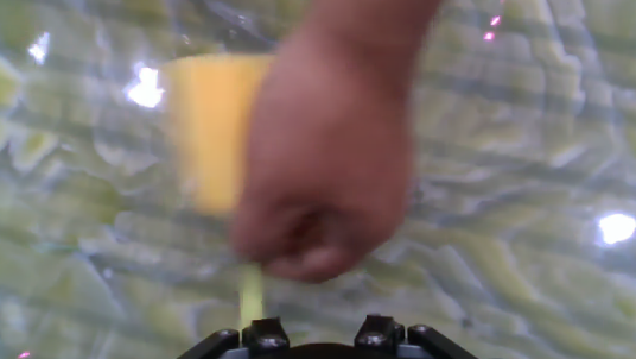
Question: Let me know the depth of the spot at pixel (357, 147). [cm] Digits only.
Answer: 19.7

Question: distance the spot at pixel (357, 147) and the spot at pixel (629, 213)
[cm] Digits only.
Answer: 19.6

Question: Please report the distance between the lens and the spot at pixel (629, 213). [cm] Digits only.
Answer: 30.2

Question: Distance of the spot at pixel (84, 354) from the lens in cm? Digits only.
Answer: 36.1

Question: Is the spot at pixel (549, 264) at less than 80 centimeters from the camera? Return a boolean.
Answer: True

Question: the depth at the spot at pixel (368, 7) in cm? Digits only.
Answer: 18.3

